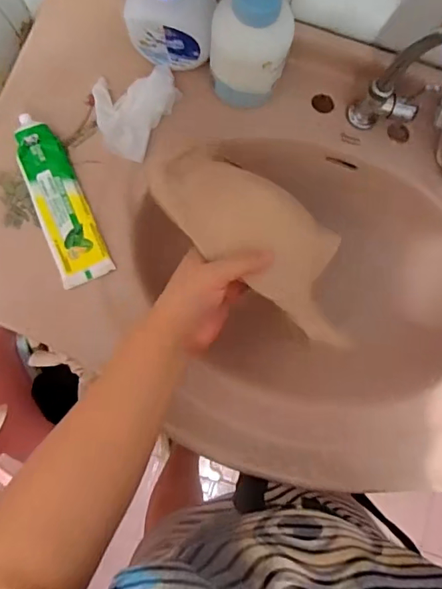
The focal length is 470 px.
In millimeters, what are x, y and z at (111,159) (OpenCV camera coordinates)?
(-122, -152, 507)

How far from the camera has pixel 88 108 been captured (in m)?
0.533

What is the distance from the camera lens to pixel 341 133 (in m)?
0.531

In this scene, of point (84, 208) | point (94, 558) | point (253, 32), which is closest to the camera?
point (94, 558)

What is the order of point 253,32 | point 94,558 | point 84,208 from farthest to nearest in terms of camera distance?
point 84,208, point 253,32, point 94,558

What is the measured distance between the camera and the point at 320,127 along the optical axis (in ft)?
1.752

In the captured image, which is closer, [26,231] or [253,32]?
[253,32]

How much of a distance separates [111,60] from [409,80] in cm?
33.9

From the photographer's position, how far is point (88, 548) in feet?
1.147

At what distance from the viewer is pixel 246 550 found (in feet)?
1.103

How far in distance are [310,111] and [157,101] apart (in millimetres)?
182

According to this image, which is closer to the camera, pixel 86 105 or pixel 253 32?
pixel 253 32

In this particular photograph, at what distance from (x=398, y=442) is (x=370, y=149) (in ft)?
1.072

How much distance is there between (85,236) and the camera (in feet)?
1.658

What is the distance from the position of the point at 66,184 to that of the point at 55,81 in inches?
5.22

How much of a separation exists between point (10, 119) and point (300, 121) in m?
0.336

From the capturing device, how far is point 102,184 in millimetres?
512

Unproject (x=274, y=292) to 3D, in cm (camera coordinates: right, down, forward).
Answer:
(4.6, -0.3, 40.3)

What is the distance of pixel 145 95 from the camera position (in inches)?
19.82

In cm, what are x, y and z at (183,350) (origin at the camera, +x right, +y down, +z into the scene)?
(-3.0, 4.4, 39.3)

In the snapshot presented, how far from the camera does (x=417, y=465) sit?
0.518 metres

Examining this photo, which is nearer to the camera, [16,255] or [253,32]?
[253,32]

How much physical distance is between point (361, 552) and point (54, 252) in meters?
0.388
